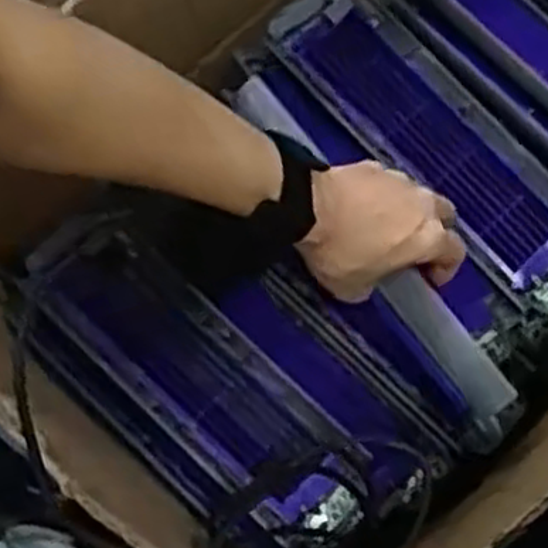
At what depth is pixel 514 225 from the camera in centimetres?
66.4

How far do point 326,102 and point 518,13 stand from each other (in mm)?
172

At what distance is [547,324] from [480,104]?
168 millimetres

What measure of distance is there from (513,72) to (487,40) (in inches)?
1.17

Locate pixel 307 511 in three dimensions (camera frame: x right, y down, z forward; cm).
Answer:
(2.4, 16.0, 65.8)

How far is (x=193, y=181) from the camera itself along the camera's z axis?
449mm

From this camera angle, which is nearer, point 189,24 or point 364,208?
point 364,208

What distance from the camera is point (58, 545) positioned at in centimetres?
51.2

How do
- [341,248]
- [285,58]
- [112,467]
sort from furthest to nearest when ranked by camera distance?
1. [285,58]
2. [112,467]
3. [341,248]

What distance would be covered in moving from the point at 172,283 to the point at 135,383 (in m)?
0.077

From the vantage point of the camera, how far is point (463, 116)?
668 millimetres

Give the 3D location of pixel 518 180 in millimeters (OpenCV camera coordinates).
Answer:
(170, -65, 658)

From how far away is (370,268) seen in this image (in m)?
0.538

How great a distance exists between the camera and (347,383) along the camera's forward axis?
0.667 meters

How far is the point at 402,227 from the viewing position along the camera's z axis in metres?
0.538

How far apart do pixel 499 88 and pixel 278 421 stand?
282mm

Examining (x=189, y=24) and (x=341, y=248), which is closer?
(x=341, y=248)

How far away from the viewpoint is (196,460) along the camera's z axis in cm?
66.3

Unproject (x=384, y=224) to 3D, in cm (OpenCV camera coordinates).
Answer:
(6.1, -2.8, 53.2)

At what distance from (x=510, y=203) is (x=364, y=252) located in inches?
7.07

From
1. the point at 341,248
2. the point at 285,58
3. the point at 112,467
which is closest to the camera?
the point at 341,248

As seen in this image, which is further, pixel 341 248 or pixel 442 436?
pixel 442 436

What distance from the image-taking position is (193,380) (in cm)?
69.4
